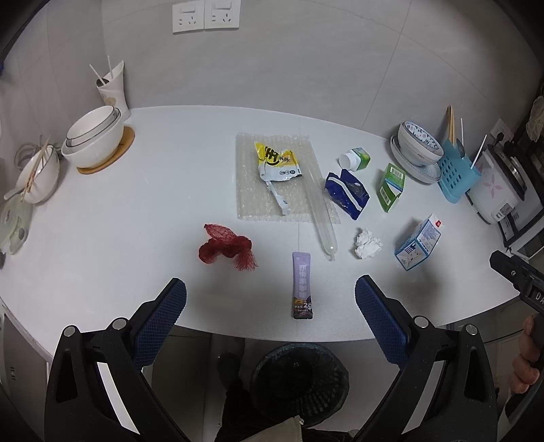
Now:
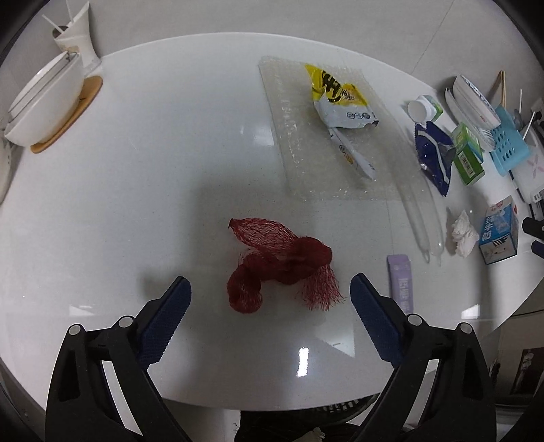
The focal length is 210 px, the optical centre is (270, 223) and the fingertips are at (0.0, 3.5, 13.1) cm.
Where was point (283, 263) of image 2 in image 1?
[227, 245]
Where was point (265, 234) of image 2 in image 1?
[221, 233]
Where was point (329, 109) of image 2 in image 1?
[268, 170]
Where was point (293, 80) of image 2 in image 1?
[252, 150]
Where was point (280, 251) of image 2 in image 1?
[226, 240]
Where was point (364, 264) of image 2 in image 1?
[276, 254]
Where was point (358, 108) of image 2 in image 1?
[289, 167]
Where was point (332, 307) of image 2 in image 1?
[249, 270]
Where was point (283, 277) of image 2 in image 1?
[227, 253]
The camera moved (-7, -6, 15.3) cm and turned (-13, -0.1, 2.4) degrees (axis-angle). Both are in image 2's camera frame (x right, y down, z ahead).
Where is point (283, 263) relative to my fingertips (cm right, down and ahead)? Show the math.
In image 1: (227, 245)
Lens distortion: small
Corrected for the turn = (227, 245) rotated by (13, 0.1, -2.4) degrees = (227, 199)
Shift in y = 199 - 263 = -64 px
Pixels from centre = 199 - 223 = -24 px
Depth = (focal length · move down - pixels from centre · move ahead) / shift = (210 · (-6) - (-24) · 15.3) / (-64) = (-1260 - (-367.2)) / (-64) = -892.8 / (-64) = 13.9 cm
Right of the camera = (x - centre x) · depth / focal length = (283 - 270) · 13.9 / 210 = 0.9 cm
Down from the camera = (y - centre y) · depth / focal length = (263 - 223) · 13.9 / 210 = 2.6 cm
From the fingertips = (right, down, depth) - fingertips = (0.9, 2.6, 13.9) - (0.0, 3.5, 13.1) = (0.9, -0.9, 0.8) cm
Between the fingers? maybe
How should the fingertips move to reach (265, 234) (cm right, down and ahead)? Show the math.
In image 1: (221, 233)
Lens distortion: small
Corrected for the turn = (221, 233) rotated by (13, 0.1, -2.4) degrees = (220, 187)
Shift in y = 187 - 234 = -47 px
Pixels from centre = 187 - 223 = -36 px
Depth = (focal length · move down - pixels from centre · move ahead) / shift = (210 · (-6) - (-36) · 15.3) / (-47) = (-1260 - (-550.8)) / (-47) = -709.2 / (-47) = 15.1 cm
Right of the camera = (x - centre x) · depth / focal length = (265 - 270) · 15.1 / 210 = -0.4 cm
Down from the camera = (y - centre y) · depth / focal length = (234 - 223) · 15.1 / 210 = 0.8 cm
From the fingertips = (right, down, depth) - fingertips = (-0.4, 0.8, 15.1) - (0.0, 3.5, 13.1) = (-0.4, -2.7, 2.0) cm
Between the fingers? no
